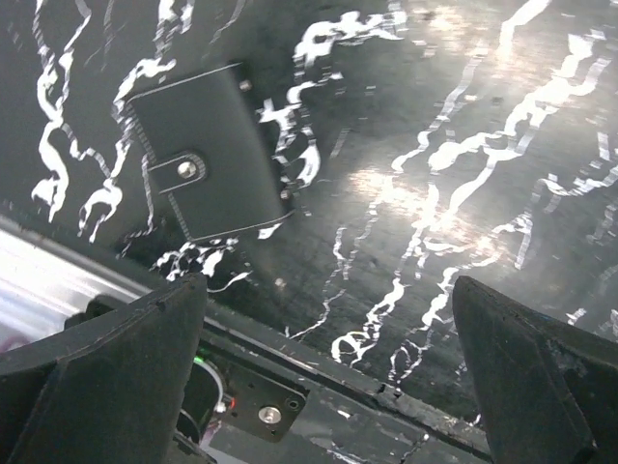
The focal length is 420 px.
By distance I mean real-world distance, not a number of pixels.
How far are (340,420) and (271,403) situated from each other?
64 millimetres

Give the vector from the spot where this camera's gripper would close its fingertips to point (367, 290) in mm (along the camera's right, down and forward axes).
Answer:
(38, 25, 164)

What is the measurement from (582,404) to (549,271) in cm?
24.7

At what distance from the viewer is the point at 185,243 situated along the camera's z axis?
0.319 m

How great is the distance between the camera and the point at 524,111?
248 millimetres

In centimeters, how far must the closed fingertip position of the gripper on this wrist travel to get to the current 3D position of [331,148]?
14.6

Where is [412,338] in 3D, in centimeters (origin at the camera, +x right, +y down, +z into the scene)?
(8.3, 8.4, 32.5)

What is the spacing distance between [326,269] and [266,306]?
61mm

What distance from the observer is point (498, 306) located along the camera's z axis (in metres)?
0.110

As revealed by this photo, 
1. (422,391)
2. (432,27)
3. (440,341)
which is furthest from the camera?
(422,391)

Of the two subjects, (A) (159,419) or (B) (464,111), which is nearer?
(A) (159,419)

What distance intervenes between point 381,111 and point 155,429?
21.4 centimetres

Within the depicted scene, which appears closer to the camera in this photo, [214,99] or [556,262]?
[214,99]

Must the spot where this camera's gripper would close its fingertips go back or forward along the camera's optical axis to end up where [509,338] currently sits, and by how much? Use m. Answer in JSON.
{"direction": "back", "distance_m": 0.047}

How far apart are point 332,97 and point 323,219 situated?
3.28 inches

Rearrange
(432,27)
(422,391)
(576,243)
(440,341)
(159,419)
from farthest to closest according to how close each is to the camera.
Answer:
(422,391)
(440,341)
(576,243)
(432,27)
(159,419)

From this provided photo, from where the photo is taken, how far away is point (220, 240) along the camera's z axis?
0.314 m

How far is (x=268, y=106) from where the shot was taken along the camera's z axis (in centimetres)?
27.0

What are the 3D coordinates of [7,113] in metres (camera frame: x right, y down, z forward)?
(-0.208, -0.082, 0.298)

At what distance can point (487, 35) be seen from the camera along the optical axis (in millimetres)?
235

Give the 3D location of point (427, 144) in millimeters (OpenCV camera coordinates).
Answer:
(76, -56, 264)

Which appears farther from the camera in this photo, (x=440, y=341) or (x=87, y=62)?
(x=440, y=341)

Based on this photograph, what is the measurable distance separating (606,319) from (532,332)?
0.269 metres

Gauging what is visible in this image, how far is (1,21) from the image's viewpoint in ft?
0.899

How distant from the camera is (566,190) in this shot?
26.2 centimetres

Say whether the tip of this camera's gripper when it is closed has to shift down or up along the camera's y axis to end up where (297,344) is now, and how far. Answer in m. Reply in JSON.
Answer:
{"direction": "down", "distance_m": 0.073}

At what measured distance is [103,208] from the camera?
1.043 ft
